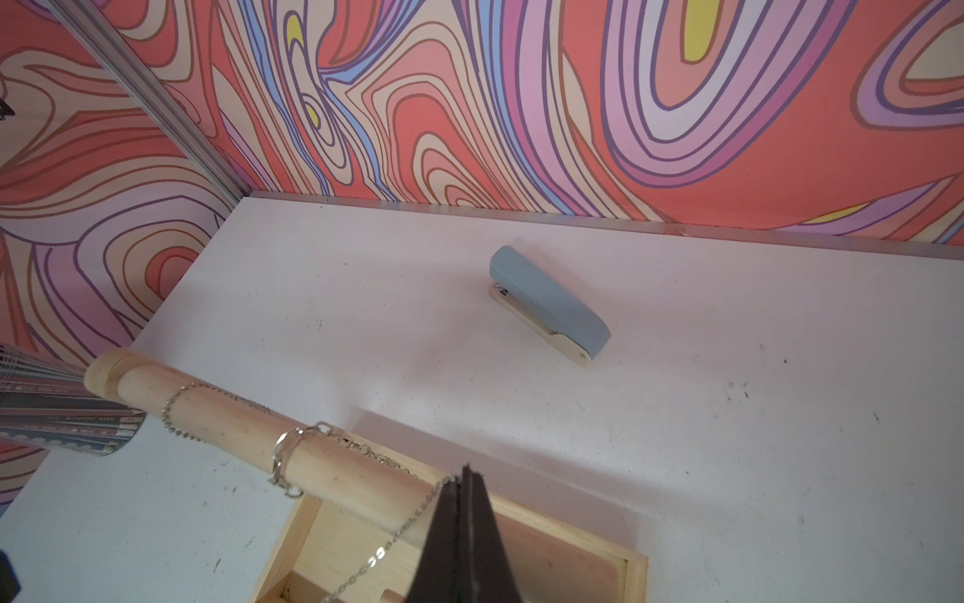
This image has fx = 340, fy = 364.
Query: Guess the length of the blue stapler. [inches]
Result: Around 5.8 inches.
Query: Tell me the distance from the camera to the pale wooden jewelry stand. [inches]
Result: Around 3.8 inches.
